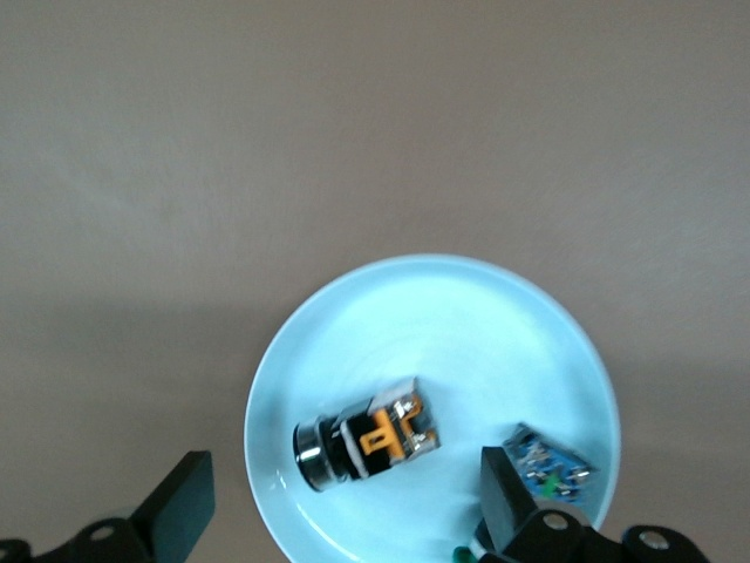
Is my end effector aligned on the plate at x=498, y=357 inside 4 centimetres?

No

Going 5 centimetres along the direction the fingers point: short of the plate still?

Yes

